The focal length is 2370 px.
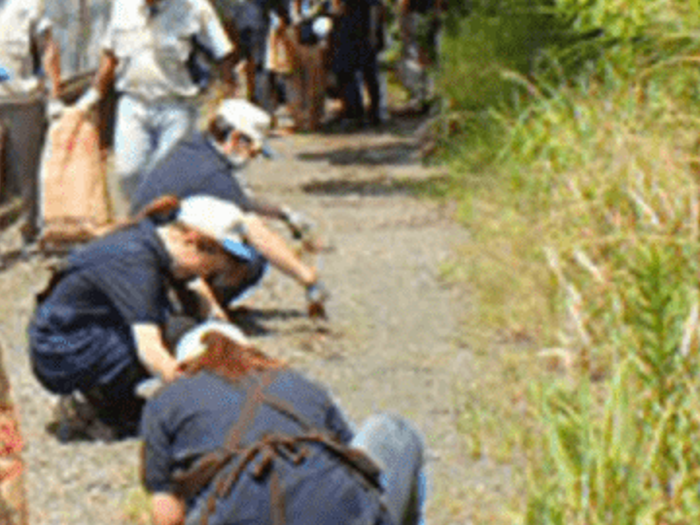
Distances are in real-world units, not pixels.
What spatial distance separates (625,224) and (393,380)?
119cm

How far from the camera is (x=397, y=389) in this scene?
31.2 feet

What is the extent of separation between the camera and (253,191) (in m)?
17.0

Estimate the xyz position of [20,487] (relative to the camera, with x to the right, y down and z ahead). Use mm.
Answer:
(-894, 610, 6428)

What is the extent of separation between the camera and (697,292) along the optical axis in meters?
7.76

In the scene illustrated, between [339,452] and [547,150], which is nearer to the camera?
[339,452]

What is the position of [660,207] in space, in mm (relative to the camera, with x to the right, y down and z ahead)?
(1199, -214, 9184)

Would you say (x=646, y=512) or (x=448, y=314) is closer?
(x=646, y=512)

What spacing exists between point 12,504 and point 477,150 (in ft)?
33.1

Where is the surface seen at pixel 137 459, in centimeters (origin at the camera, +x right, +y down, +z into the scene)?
(-75, 69, 830)

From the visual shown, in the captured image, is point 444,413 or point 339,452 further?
point 444,413

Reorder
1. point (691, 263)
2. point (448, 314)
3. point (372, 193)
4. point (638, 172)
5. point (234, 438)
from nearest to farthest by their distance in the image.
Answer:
point (234, 438)
point (691, 263)
point (638, 172)
point (448, 314)
point (372, 193)

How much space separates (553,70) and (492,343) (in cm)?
725

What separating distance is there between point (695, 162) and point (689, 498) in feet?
7.57

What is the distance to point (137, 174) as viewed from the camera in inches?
475

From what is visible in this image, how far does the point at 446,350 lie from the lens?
10343 millimetres

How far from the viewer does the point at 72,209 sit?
39.9 ft

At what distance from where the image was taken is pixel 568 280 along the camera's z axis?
32.0 ft

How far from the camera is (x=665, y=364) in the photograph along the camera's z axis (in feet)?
22.9

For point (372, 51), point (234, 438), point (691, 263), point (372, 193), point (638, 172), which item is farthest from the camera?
point (372, 51)

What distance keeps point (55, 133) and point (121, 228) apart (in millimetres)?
4184

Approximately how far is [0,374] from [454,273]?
20.7ft

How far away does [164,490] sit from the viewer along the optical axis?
5896 mm
